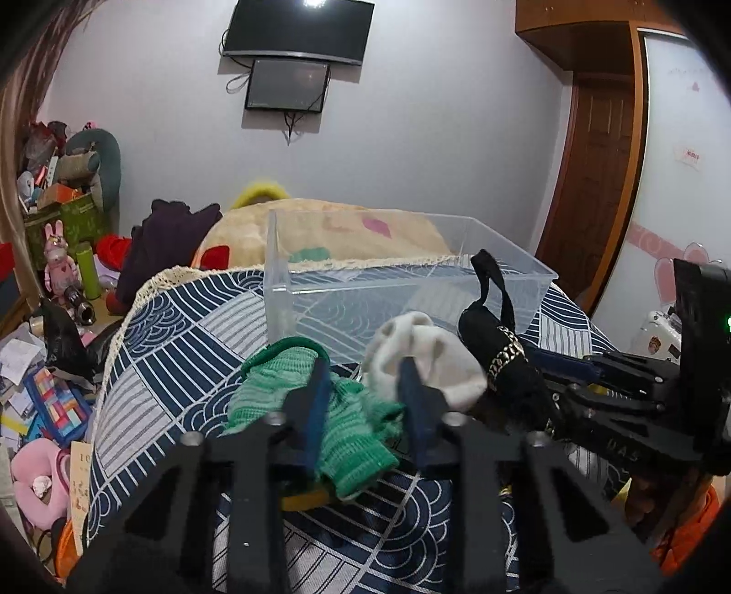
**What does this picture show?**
It shows a black gripper in front of some fabric items and a clear plastic bin on a patterned cloth in a cluttered room.

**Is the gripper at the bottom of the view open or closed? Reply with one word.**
Open

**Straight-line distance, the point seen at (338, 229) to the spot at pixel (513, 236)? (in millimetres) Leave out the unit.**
2180

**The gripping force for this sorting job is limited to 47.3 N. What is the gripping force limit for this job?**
The gripping force limit is 47.3 N.

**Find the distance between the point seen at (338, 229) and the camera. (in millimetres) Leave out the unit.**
313

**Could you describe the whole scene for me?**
A gripper reaches over a surface covered with a blue and white patterned cloth, where a green knit item, a white cloth item and a black item with a loop sit in front of a clear plastic bin. Another black mechanical device is at the right, and the floor on the left is cluttered with toys, papers and other belongings. Two dark screens hang on the pale wall at the back, with a wooden door to the right.

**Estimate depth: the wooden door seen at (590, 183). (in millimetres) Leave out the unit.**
1497

